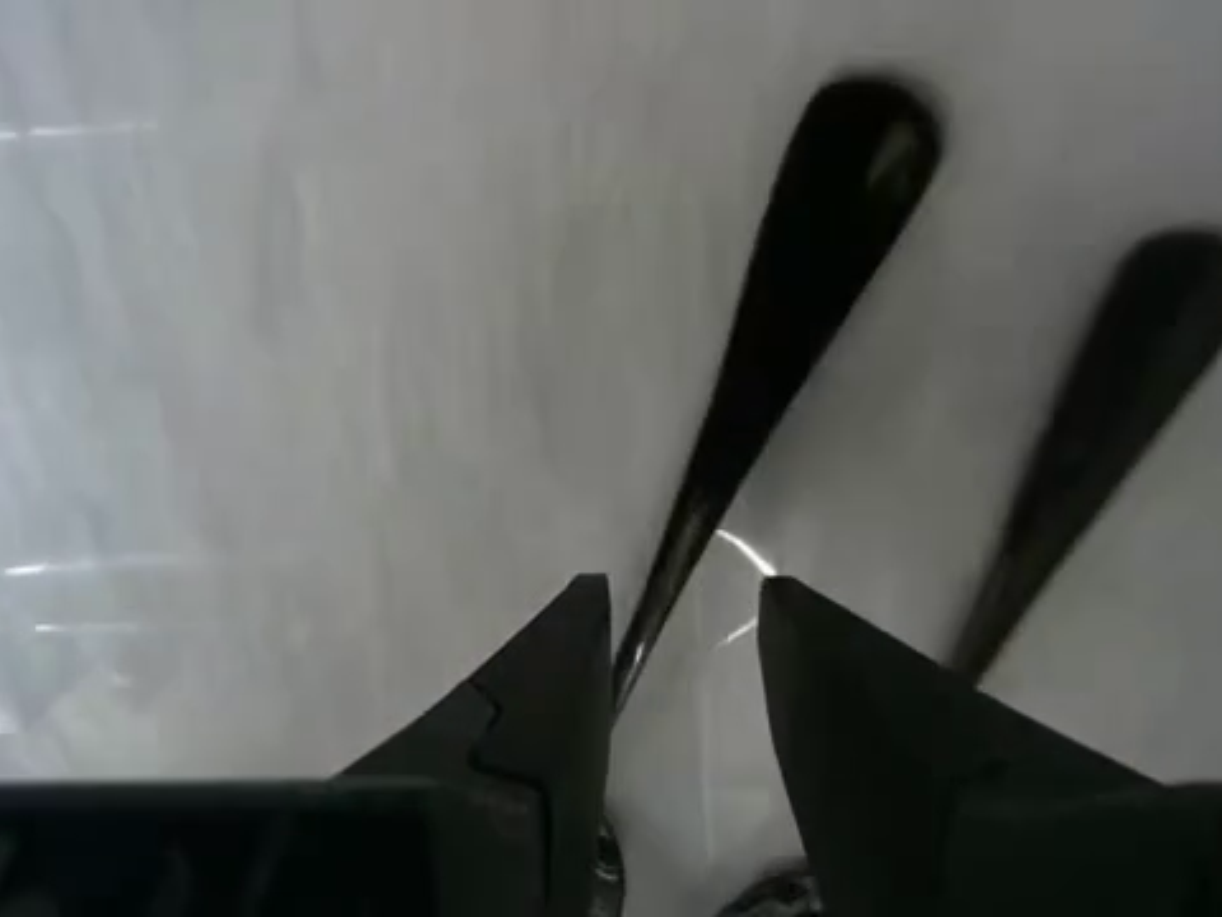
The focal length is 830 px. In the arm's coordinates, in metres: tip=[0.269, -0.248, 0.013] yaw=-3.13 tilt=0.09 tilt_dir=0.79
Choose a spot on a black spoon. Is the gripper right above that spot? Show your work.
Black spoon: pixel (1185, 281)
Where the gripper would land: (687, 544)
Gap right in the image ≈ 0.060 m
Gap up in the image ≈ 0.041 m
Image right, in the arm's axes = (cos(yaw), sin(yaw)) = (cos(-3.13), sin(-3.13)) = (-1.000, -0.012)
Image up, in the arm's axes = (-sin(yaw), cos(yaw)) = (0.012, -1.000)
Move = gap right × image right + gap up × image up = 0.060 × (-1.000, -0.012) + 0.041 × (0.012, -1.000) = (-0.060, -0.042) m
Target = tip + move = (0.269, -0.248) + (-0.060, -0.042) = (0.209, -0.290) m
Distance to move = √((-0.060)² + (-0.042)²) = 0.073 m
Lined up (within 0.02 m)? 0.073 ≥ 0.02, so no
